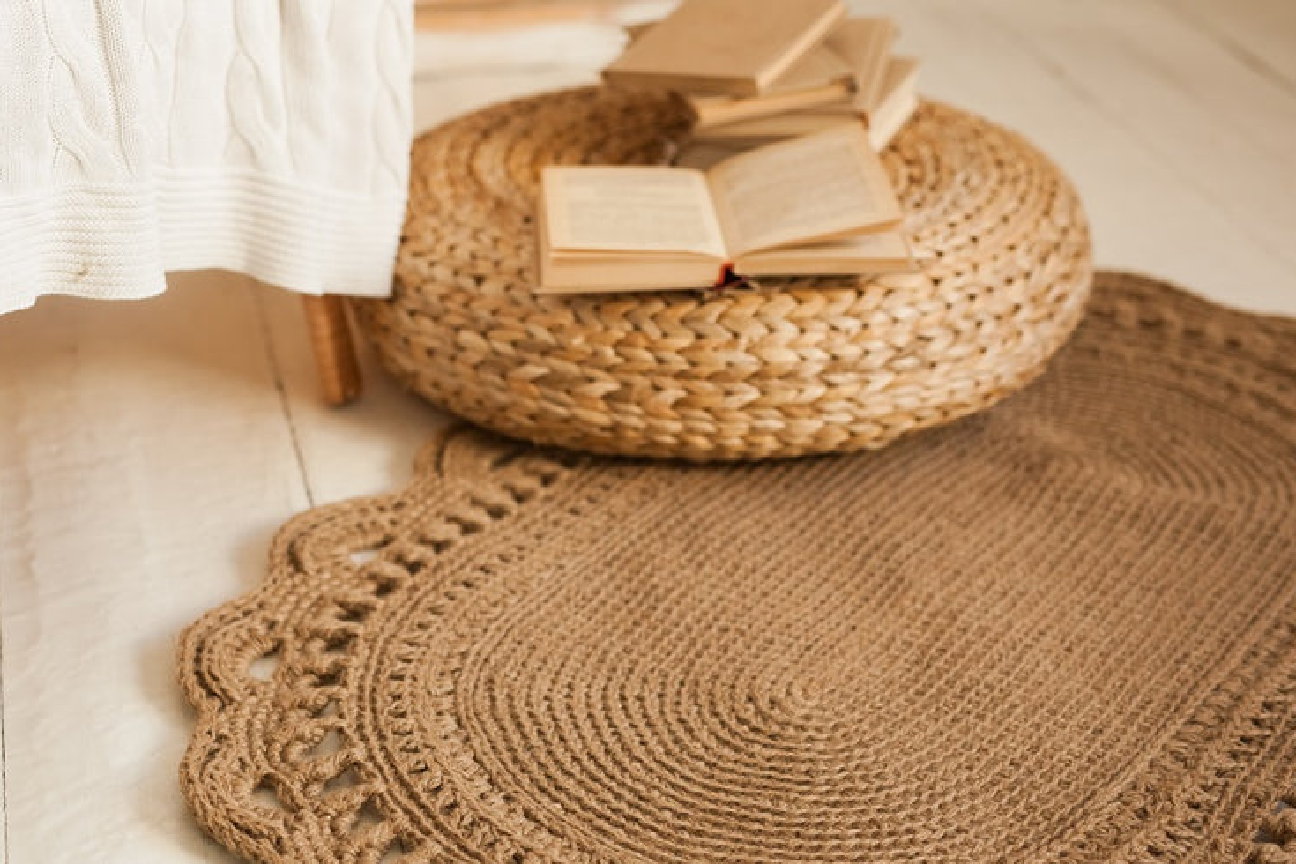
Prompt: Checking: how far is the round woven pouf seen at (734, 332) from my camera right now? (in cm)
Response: About 174.8 cm.

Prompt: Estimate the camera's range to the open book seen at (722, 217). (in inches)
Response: About 71.3 in.

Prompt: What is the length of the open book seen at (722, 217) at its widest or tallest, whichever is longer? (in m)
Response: About 0.259 m.

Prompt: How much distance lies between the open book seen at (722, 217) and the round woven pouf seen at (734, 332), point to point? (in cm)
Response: About 11.1 cm.

